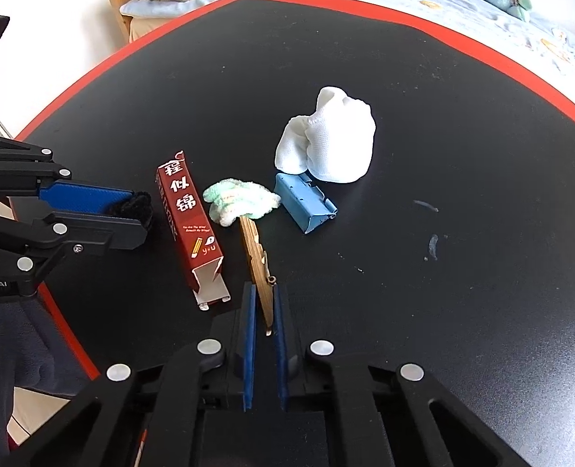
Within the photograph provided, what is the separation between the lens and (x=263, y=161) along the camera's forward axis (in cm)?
17.3

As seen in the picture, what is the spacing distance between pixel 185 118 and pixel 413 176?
0.545ft

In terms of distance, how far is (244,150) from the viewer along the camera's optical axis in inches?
7.03

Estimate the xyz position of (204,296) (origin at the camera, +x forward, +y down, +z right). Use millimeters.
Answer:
(129, 30, -38)

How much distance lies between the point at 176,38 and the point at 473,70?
0.357m

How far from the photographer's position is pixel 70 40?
82.3 cm

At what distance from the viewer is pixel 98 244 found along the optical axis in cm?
11.4

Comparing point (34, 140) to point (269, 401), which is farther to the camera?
point (34, 140)

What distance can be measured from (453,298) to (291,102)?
0.169m

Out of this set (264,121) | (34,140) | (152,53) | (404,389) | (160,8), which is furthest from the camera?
(160,8)

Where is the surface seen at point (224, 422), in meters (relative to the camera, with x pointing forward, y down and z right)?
(0.104, 0.082, -0.025)

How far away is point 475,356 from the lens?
4.36 inches

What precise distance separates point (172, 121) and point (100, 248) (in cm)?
12.6

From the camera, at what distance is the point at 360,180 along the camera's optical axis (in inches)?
6.40

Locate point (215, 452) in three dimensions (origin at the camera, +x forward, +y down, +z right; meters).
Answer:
(0.097, 0.095, -0.028)

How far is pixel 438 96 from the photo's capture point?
203 millimetres

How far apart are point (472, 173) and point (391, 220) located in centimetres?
7.6

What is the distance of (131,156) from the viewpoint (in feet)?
0.603

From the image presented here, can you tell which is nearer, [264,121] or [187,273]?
[187,273]

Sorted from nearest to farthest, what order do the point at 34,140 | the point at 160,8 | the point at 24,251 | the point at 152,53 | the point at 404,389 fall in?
the point at 404,389, the point at 24,251, the point at 34,140, the point at 152,53, the point at 160,8

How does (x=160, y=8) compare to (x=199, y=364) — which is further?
(x=160, y=8)

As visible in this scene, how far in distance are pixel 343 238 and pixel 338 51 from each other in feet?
0.664

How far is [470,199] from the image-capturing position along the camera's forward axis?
0.153 meters
